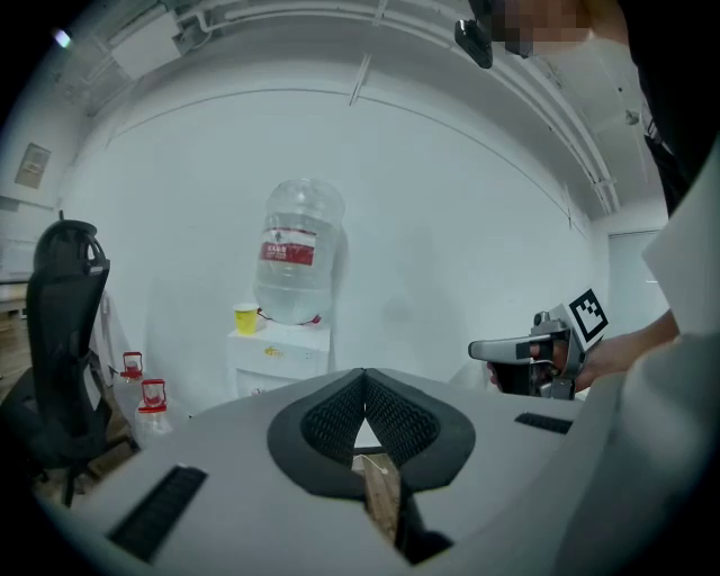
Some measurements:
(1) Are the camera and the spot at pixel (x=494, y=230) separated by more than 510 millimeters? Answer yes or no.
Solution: Yes.
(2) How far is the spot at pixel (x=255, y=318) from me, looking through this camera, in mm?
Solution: 429 millimeters.
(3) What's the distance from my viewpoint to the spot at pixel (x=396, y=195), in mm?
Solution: 762 millimeters.
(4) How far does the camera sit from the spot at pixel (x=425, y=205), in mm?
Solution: 788 millimeters.
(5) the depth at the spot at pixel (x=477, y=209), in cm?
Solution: 84.4 centimeters.
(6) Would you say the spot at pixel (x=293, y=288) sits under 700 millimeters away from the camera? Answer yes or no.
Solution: Yes.
